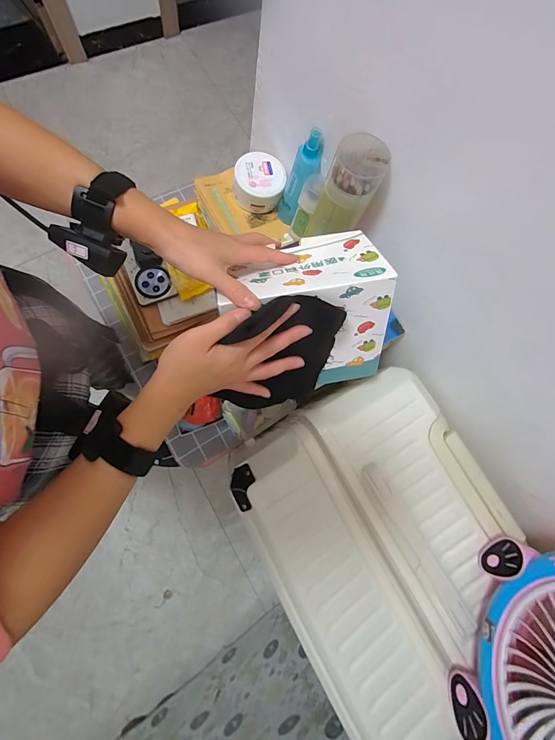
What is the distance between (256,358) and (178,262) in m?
0.119

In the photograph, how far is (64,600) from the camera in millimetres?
1155

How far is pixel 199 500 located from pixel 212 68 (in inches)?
70.45

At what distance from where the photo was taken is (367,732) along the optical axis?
464mm

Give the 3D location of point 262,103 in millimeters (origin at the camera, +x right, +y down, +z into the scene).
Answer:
(-25, -474, 551)

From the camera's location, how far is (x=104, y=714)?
1.125 metres

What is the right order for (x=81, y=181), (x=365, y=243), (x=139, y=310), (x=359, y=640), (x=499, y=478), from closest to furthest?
(x=81, y=181) → (x=365, y=243) → (x=359, y=640) → (x=499, y=478) → (x=139, y=310)

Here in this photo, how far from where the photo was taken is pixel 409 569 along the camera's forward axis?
1.637 ft

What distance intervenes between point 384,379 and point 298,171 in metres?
0.346

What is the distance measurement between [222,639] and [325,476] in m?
0.940

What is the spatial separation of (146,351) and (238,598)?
87.6cm

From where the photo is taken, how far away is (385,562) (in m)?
0.497

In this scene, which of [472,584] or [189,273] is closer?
[189,273]

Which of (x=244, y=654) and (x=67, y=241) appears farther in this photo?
(x=244, y=654)

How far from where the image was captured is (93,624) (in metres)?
1.144

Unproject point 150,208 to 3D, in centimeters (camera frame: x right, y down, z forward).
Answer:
(-11.8, -15.5, 30.8)

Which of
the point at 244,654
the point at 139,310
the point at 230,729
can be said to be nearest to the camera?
the point at 139,310

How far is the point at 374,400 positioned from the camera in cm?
51.6

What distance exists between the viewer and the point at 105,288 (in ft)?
2.431

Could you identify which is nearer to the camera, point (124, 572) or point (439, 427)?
point (439, 427)

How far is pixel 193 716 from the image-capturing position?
0.996m

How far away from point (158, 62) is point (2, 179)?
1709mm

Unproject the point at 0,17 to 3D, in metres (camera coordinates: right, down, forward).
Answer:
(-1.438, -1.843, 1.543)
